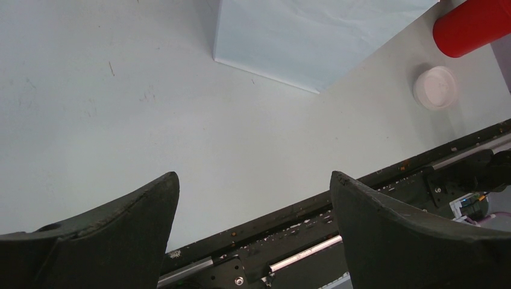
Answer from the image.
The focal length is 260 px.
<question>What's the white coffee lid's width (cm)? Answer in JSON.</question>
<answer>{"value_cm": 10.1}</answer>
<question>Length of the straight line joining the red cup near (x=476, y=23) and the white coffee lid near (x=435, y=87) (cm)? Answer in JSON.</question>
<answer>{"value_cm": 14.1}</answer>
